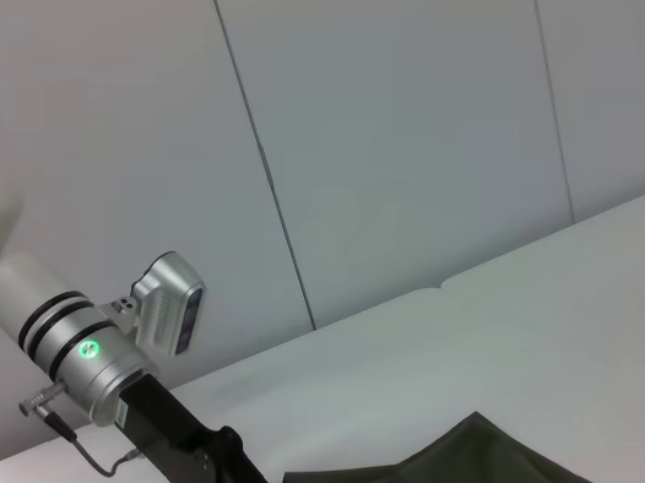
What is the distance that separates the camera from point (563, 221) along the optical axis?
99.9 centimetres

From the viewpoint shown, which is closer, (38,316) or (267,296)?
(38,316)

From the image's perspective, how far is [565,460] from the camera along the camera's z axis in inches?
20.38

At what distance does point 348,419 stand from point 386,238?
0.312 meters

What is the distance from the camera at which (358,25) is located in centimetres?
85.0

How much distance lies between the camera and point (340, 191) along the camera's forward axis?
0.890 meters

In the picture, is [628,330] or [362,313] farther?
[362,313]

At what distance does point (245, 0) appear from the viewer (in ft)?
2.646

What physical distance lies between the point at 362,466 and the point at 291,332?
340 millimetres

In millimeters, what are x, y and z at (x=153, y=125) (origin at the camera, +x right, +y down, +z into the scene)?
(-181, -125, 808)

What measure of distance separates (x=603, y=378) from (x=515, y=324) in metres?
0.152

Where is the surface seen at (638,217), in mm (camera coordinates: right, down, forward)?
(399, -30, 944)

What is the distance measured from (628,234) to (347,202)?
0.341m

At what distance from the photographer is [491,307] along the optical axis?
0.813 m

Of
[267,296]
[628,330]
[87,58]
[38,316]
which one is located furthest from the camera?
[267,296]

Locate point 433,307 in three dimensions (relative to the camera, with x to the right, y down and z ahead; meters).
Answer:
(0.129, 0.076, 0.861)

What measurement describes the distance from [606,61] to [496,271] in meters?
0.308

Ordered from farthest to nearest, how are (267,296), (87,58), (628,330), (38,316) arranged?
(267,296) > (87,58) > (628,330) > (38,316)

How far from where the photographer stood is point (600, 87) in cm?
96.5

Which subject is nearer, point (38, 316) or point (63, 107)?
point (38, 316)

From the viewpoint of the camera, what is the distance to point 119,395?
48.2 cm

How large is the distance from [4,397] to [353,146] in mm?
487

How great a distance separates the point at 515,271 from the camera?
2.925 ft
